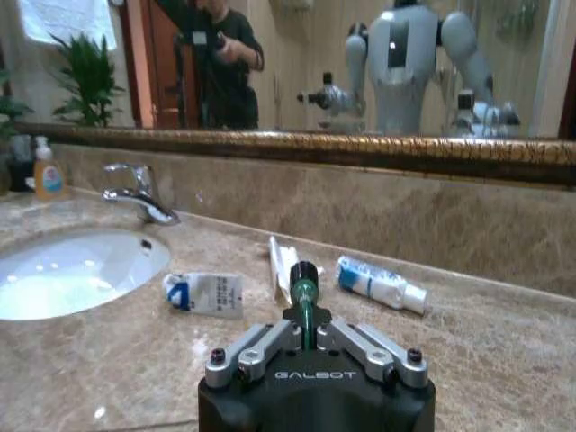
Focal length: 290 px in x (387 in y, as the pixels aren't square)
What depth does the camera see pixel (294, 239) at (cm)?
65.9cm or so.
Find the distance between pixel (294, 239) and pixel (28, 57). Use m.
It comes to 1.490m.
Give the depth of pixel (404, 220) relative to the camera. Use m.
It's 0.543m away.
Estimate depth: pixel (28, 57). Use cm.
Looks like 131.5cm.
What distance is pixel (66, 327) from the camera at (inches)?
17.0in.
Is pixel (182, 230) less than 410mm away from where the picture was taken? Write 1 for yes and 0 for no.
0
